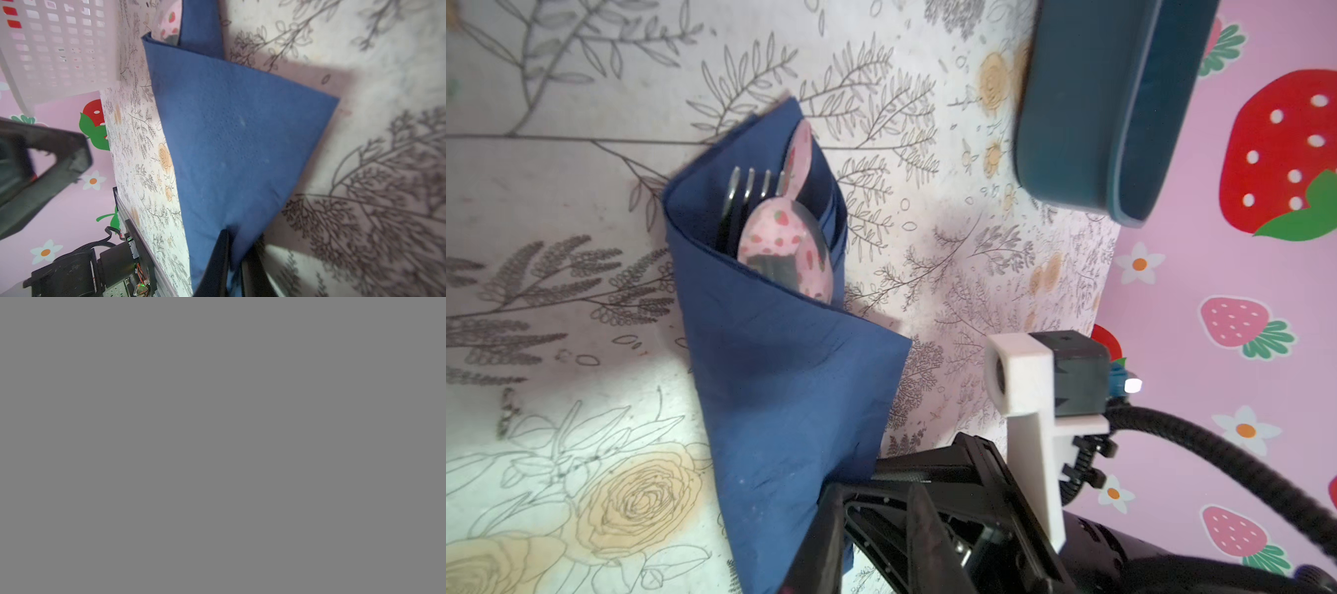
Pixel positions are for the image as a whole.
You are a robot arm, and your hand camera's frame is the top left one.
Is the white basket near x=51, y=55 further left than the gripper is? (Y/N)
Y
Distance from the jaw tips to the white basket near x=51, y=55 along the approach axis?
14.8 centimeters
